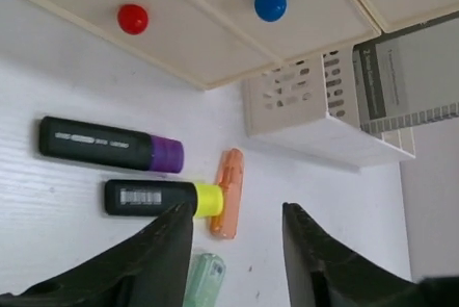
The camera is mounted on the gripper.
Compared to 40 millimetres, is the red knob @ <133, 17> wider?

Nope

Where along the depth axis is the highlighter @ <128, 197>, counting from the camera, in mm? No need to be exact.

Somewhere near 266 millimetres.

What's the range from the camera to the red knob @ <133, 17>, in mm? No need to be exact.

Approximately 249 millimetres.

